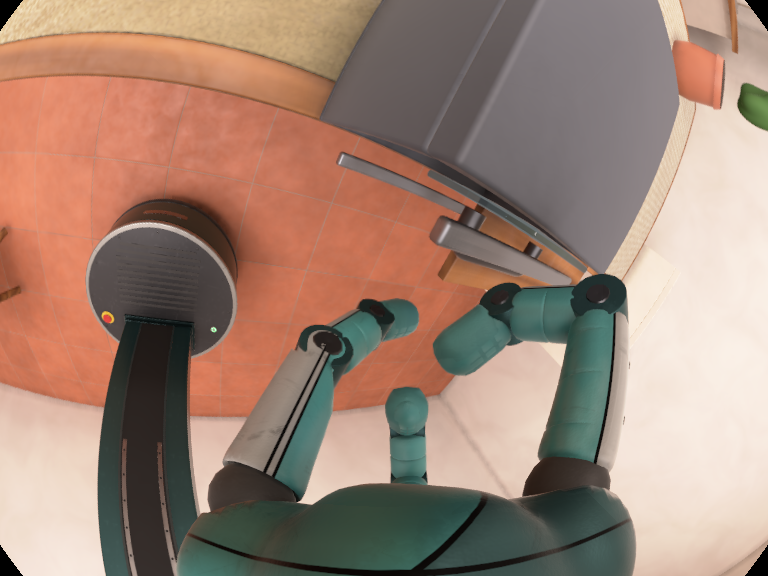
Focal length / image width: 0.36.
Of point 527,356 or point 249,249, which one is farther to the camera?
point 527,356

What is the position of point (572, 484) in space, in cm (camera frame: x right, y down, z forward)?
(3.5, 3.7, 3.4)

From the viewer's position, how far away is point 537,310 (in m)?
0.077

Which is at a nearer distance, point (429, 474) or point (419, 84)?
point (419, 84)

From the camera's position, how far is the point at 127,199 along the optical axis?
61.1 cm

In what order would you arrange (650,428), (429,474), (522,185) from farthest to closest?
(429,474) > (650,428) > (522,185)

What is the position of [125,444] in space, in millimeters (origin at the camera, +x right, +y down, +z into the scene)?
(-567, 344, 350)

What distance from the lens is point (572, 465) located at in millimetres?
37

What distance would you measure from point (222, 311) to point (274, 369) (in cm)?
71.5

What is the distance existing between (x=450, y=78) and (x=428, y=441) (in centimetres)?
235.3

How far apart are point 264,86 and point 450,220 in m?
0.153

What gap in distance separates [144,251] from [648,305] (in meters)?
1.696

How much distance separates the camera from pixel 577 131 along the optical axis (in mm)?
67

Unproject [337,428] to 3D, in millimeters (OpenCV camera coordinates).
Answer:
(-329, 995, 1784)

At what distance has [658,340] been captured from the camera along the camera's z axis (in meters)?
1.090

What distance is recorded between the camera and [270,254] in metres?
0.997

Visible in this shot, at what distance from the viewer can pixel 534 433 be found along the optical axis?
169.6 cm

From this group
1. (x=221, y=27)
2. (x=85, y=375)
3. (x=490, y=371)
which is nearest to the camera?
(x=221, y=27)

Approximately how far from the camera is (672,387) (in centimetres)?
94.7

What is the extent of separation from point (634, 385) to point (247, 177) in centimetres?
228.4

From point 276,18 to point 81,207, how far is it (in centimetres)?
105.8

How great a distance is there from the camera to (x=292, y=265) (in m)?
1.069

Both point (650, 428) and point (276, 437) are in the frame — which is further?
point (650, 428)
